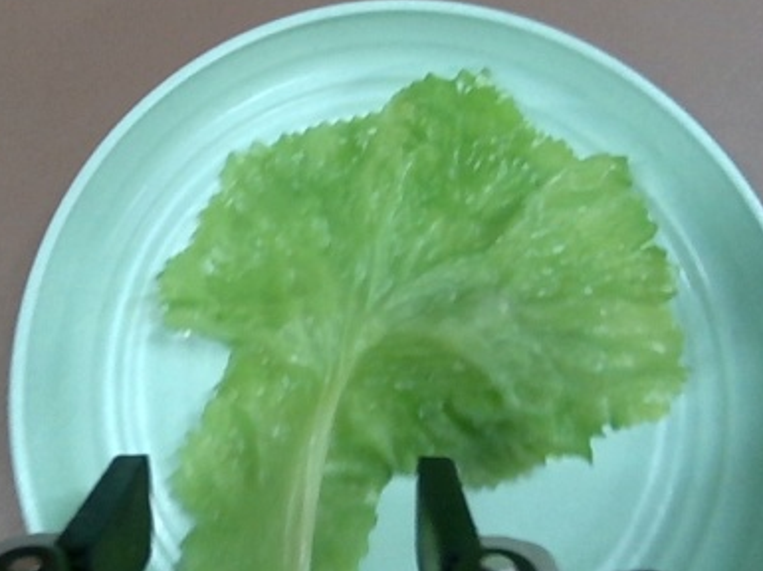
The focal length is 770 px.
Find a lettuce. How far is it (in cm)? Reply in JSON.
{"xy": [427, 282], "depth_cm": 19.3}
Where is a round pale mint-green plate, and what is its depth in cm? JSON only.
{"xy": [704, 496], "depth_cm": 19.2}
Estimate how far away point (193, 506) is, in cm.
18.5
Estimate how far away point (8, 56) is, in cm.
22.9
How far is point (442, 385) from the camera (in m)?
0.188
